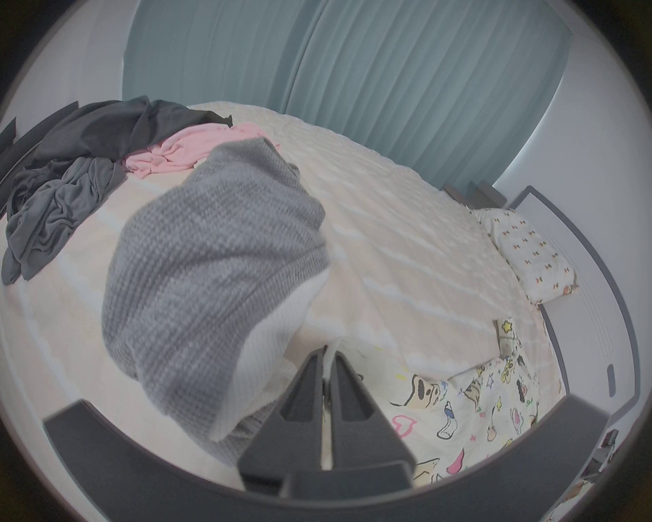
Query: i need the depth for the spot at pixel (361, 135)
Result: The spot at pixel (361, 135) sits about 1017 millimetres away.
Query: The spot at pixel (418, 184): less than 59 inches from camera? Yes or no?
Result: yes
